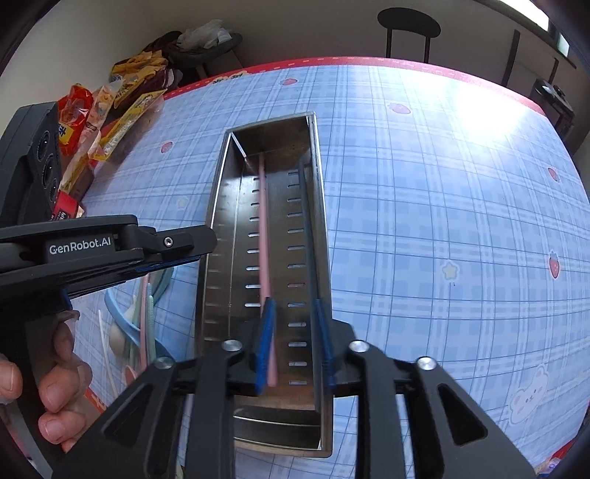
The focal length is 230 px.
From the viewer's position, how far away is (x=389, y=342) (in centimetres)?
15.1

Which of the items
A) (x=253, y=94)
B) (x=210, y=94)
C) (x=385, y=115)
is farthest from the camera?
(x=210, y=94)

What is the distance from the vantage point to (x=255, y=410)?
5.93 inches

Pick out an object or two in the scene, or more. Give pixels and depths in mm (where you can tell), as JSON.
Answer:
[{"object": "pink chopstick", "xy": [264, 235], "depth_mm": 205}, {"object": "blue chopstick", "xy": [308, 228]}]

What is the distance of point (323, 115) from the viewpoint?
250 mm

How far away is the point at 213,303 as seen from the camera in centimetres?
16.6

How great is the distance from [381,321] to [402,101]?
0.277 m

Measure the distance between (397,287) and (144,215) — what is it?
310mm

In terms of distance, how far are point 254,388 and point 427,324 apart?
0.146 metres

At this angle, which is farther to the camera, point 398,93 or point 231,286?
point 398,93

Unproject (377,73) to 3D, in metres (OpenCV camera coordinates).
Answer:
(0.135, -0.277, 0.270)

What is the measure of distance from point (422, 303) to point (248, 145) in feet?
0.752

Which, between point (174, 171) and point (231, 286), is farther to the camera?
point (174, 171)

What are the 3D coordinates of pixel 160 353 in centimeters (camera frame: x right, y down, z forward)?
(-12.7, 10.3, 17.1)

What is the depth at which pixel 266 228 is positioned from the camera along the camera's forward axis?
207 millimetres

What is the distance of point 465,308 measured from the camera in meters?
0.143

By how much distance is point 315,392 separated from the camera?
14.5 cm

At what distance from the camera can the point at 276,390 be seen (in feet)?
0.509
